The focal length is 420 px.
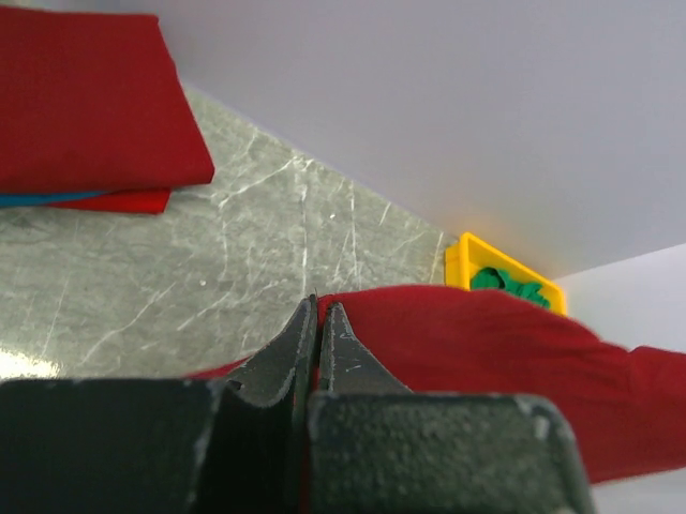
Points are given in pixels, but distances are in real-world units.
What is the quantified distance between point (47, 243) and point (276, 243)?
0.276 metres

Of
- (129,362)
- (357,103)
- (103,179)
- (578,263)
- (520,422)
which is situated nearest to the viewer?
(520,422)

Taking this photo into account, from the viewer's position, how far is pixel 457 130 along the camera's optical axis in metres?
0.632

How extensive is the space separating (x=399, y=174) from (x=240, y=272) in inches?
13.29

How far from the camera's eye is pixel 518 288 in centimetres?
93.0

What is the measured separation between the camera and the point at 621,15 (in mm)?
459

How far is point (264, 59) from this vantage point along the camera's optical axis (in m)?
0.555

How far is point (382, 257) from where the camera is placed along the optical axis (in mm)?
739

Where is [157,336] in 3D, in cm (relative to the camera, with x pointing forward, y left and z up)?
(47.2, 20.8, -8.7)

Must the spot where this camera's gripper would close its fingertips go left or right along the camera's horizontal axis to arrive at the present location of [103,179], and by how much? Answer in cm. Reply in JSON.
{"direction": "left", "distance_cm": 23.1}

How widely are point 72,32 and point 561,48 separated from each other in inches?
21.79

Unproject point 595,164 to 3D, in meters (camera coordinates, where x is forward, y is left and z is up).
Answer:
(0.663, -0.406, 0.152)

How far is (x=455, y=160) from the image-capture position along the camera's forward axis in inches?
27.13

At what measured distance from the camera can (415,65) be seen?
21.37 inches

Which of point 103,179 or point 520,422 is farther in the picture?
point 103,179

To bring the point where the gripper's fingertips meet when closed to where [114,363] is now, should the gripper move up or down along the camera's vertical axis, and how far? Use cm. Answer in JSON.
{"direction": "down", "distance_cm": 9.2}

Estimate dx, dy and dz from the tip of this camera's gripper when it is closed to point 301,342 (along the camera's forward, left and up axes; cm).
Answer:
(-4.8, 0.4, -0.2)

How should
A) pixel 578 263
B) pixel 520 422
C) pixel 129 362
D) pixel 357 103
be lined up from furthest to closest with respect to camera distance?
pixel 578 263 > pixel 357 103 > pixel 129 362 > pixel 520 422

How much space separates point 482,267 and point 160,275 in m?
0.662

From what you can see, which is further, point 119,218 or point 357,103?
point 357,103

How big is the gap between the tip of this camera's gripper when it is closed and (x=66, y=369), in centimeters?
38.4

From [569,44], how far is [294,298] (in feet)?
1.553

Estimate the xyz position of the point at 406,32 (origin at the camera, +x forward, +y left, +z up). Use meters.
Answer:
(0.502, -0.079, 0.274)

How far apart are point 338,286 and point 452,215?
31.0 centimetres

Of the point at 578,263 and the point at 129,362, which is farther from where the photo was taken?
the point at 578,263

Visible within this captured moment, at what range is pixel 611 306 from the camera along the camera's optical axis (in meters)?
0.900

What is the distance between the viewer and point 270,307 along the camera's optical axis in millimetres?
574
